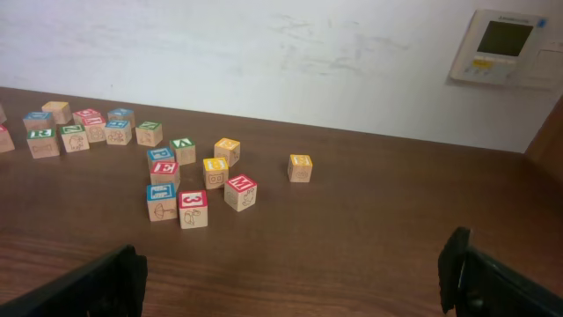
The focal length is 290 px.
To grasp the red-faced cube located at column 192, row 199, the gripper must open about 2.9 cm.
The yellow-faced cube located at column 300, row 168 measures 3.5 cm across.
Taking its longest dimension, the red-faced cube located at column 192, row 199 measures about 4.1 cm.
